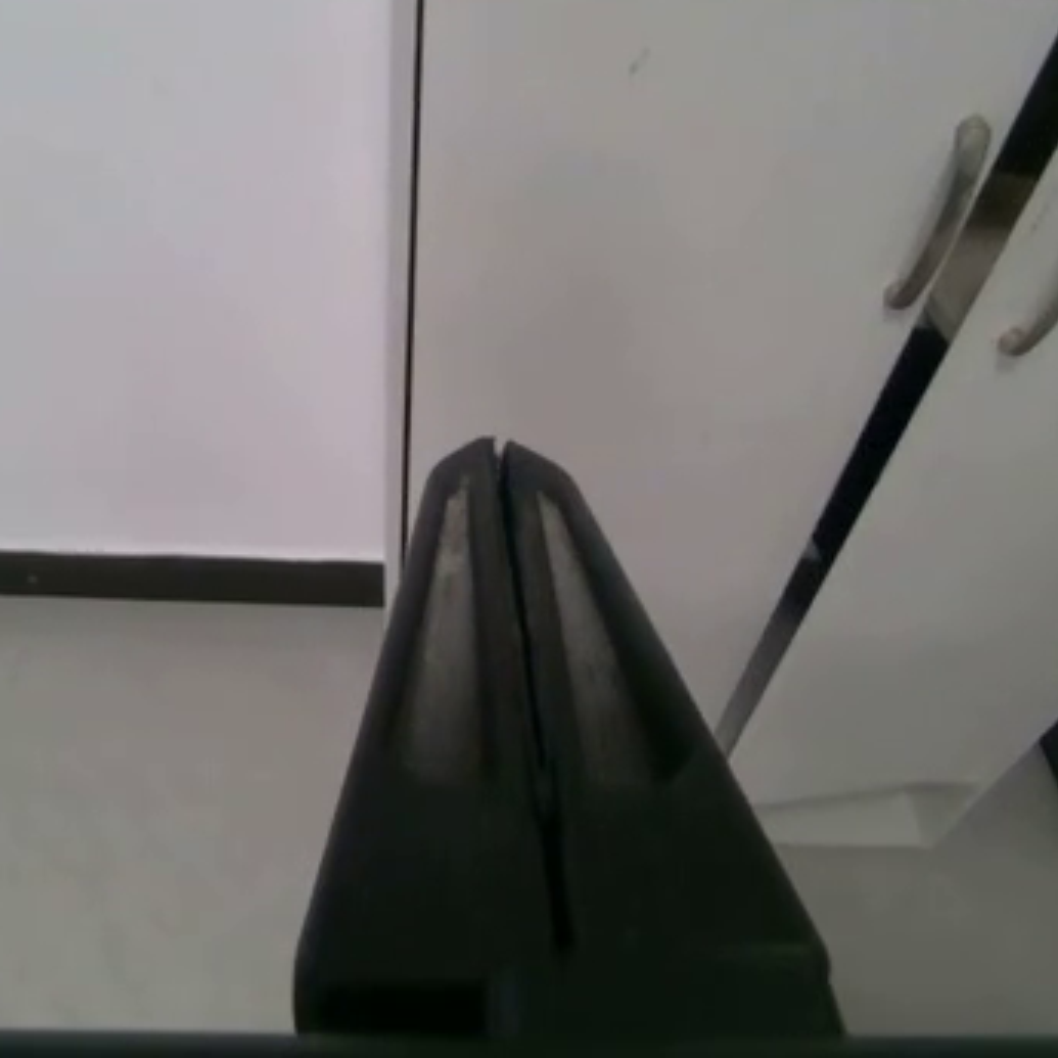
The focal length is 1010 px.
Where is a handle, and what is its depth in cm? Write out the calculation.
Pixel: (976, 133)
Edges: (903, 307), (984, 121)
Apparent size = √((984 - 903)² + (307 - 121)²) = 203 px
Actual size ≈ 9.6 cm
Depth = focal length · actual size / apparent size = 1010 · 9.6 / 203 = 47.8 cm
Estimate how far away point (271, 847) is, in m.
1.033
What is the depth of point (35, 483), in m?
1.074
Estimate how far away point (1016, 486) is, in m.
0.632
